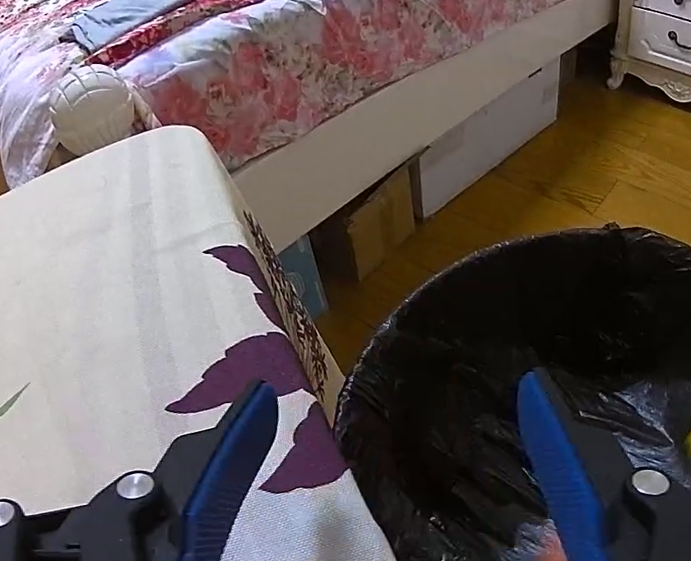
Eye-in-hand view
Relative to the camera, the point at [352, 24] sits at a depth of 67 centimeters.
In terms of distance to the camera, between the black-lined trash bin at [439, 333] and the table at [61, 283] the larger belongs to the black-lined trash bin.
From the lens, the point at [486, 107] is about 111 centimeters away.
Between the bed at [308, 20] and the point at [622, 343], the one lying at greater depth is the bed at [308, 20].
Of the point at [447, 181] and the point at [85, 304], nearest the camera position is the point at [85, 304].
